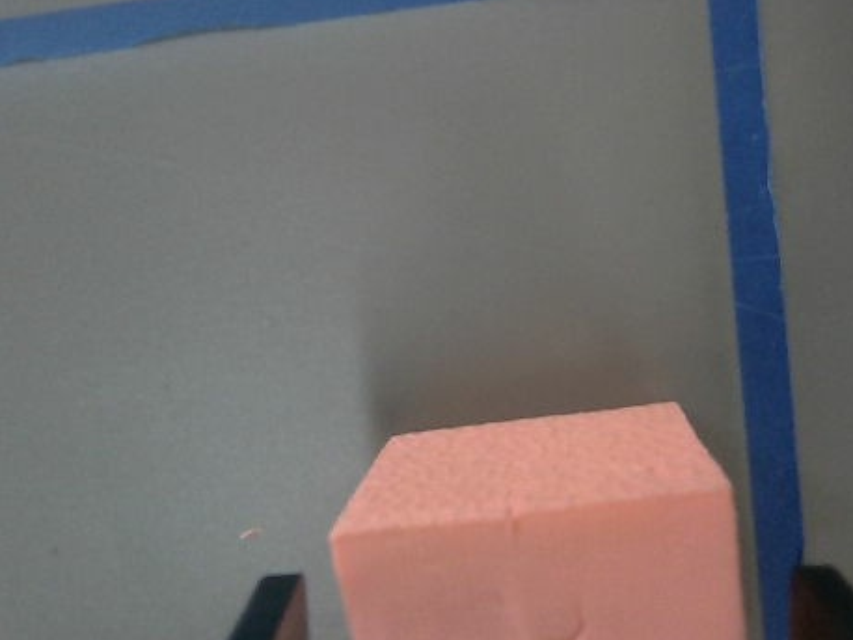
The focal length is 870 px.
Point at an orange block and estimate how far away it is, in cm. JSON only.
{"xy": [539, 570], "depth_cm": 12.0}
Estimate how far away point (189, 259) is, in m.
0.185
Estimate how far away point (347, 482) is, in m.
0.185
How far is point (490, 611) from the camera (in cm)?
12.1
